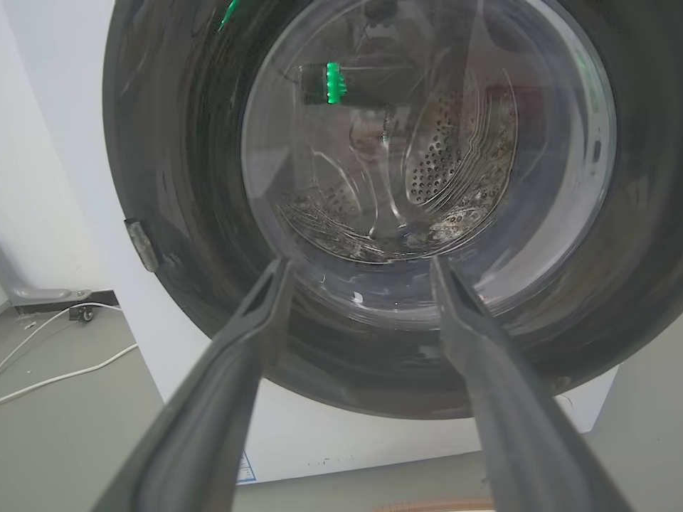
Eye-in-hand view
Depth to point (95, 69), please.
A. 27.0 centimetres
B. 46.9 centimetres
A.

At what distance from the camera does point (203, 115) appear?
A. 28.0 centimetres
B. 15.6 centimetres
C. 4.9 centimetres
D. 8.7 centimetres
A.

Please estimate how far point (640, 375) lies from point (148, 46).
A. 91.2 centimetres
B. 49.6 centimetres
A.

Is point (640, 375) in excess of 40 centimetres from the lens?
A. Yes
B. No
A.

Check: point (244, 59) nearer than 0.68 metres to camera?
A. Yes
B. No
A.

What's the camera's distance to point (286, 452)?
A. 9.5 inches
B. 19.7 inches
B.

